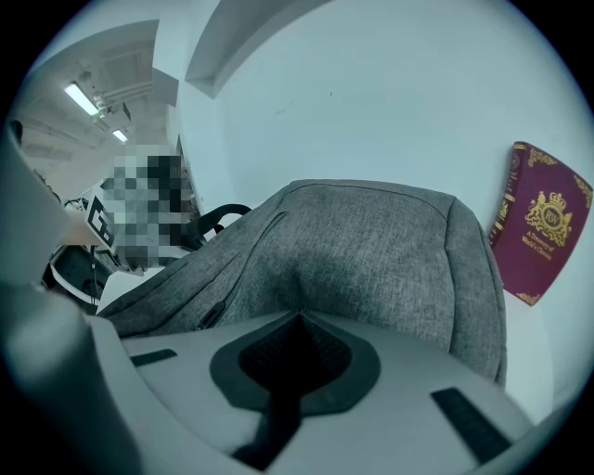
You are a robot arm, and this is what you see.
Q: whether the spot at pixel <396, 186> is farther from the viewer than the spot at pixel <359, 254>
Reply YES or NO.
A: YES.
Q: The spot at pixel <248, 219> vs the spot at pixel <315, 215>, which is nearer the lens?
A: The spot at pixel <315, 215>.
Q: Camera distance of the spot at pixel <397, 206>?
A: About 11.6cm.
Q: depth from camera for the spot at pixel <292, 236>
A: About 13.6cm.
Q: How far is the spot at pixel <318, 204> from me, looking through this camera?
A: About 14.2cm.
Q: How far is the spot at pixel <248, 219> from the spot at pixel <396, 186>?
A: About 18.8cm.
